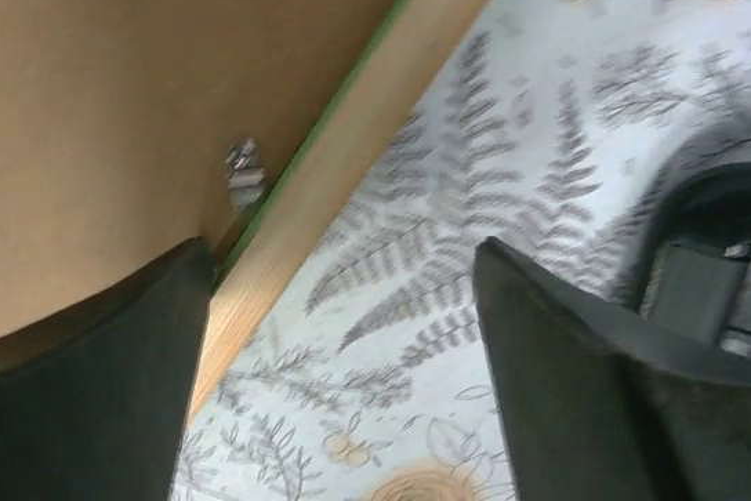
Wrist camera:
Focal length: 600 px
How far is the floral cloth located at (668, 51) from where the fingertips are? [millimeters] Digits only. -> 103
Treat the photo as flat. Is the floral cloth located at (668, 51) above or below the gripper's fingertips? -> above
